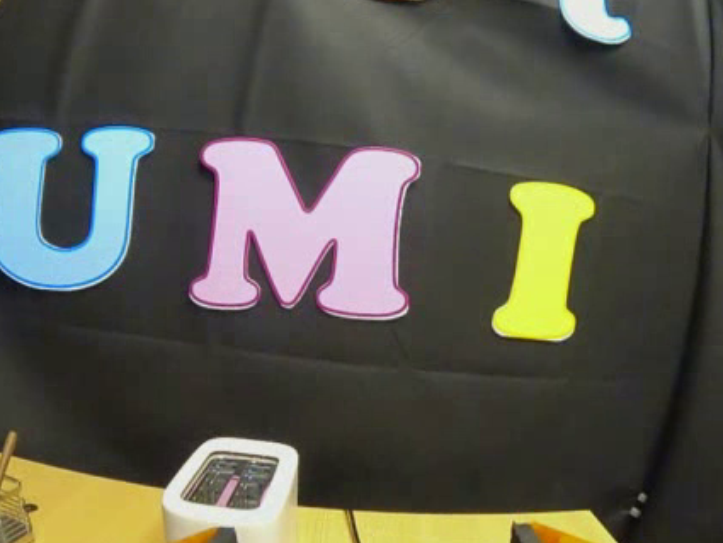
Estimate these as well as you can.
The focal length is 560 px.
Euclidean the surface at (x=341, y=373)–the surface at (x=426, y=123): 525 mm
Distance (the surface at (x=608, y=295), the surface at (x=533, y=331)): 174 mm
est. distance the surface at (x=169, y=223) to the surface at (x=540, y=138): 697 mm
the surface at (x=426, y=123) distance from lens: 950 mm
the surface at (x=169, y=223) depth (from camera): 910 mm
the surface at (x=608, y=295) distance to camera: 967 mm
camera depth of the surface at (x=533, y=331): 954 mm
